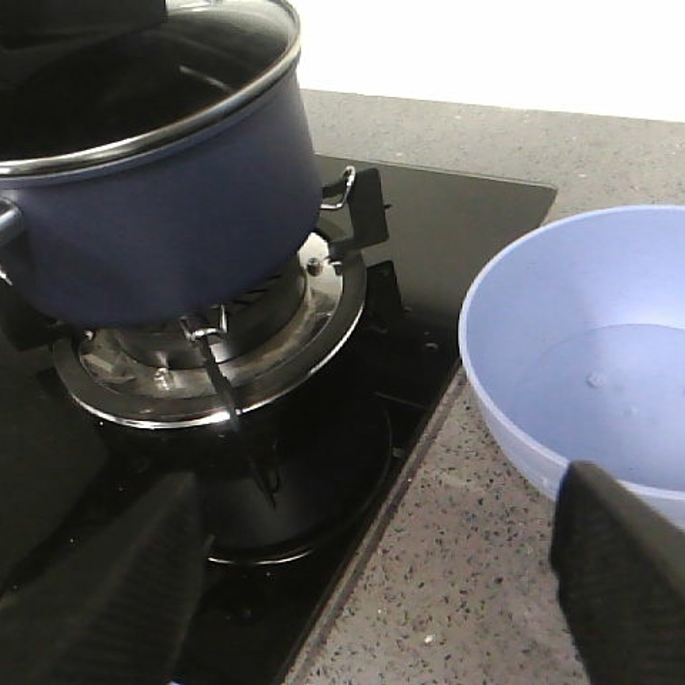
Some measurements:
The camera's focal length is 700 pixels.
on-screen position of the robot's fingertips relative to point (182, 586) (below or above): above
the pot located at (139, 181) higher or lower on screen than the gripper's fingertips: higher
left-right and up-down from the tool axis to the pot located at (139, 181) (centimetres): left by 9 / up by 3
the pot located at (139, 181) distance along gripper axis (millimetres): 163
